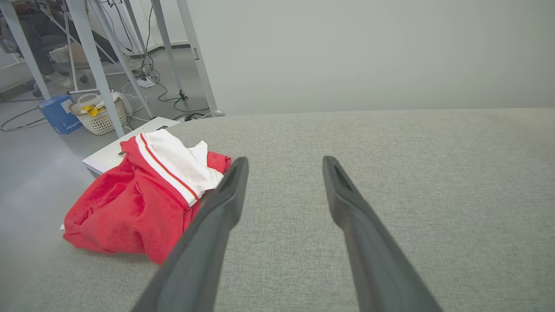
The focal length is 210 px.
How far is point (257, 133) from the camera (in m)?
0.371
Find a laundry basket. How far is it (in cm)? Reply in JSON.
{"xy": [97, 117], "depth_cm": 100.6}
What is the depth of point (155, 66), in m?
2.041
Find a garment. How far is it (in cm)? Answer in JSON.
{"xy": [139, 199], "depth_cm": 21.2}
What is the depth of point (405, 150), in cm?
29.8
